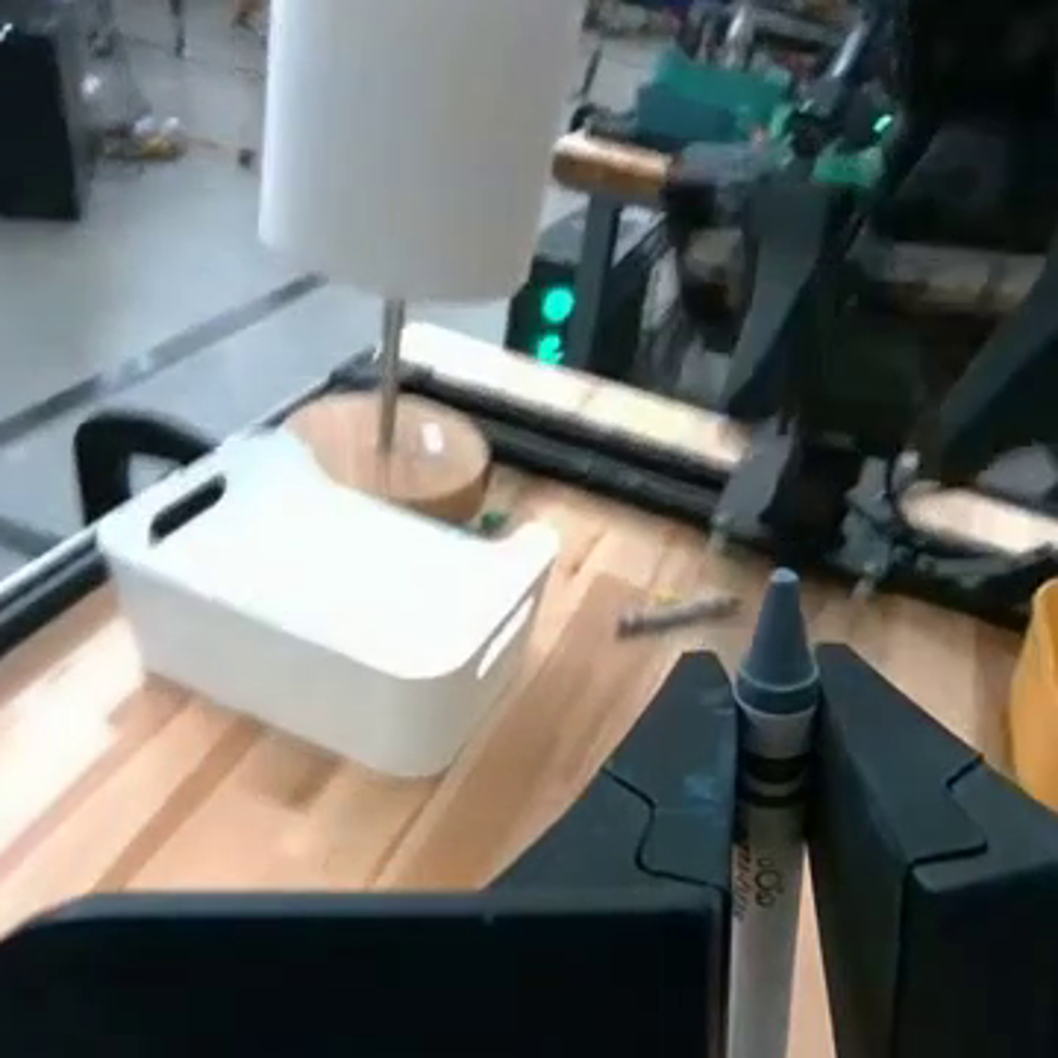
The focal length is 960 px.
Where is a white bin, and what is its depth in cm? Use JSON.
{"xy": [301, 574], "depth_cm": 55.9}
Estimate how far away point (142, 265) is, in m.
2.979
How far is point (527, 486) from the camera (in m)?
0.706
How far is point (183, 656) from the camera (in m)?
0.466
